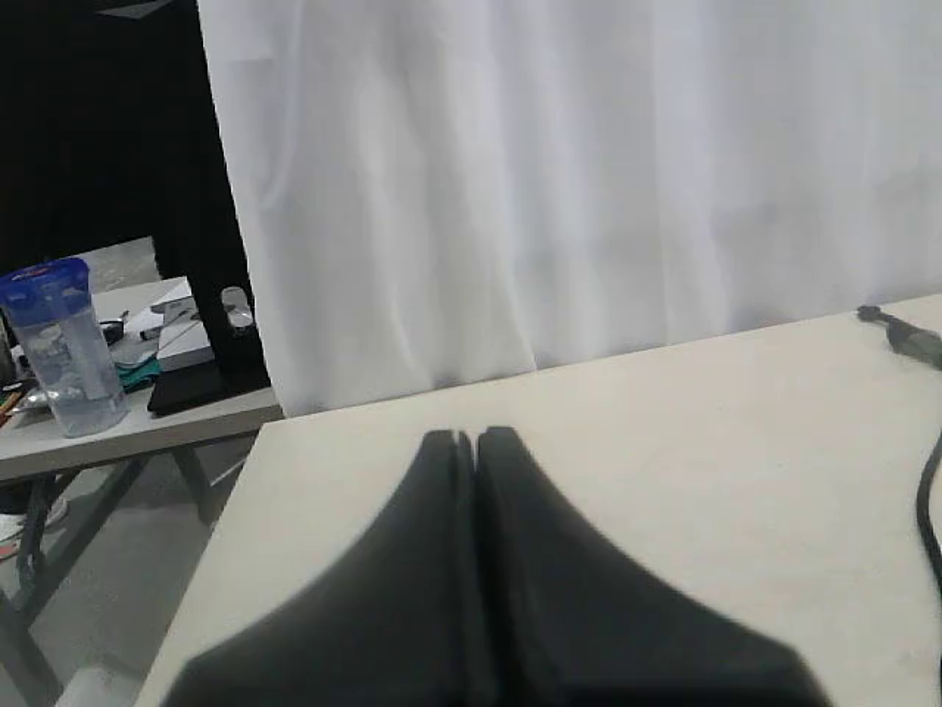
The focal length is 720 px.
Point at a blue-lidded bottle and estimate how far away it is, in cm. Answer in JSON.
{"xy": [44, 298], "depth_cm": 83.6}
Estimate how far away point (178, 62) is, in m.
0.77
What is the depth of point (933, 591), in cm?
37.4
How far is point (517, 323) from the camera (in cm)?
68.5
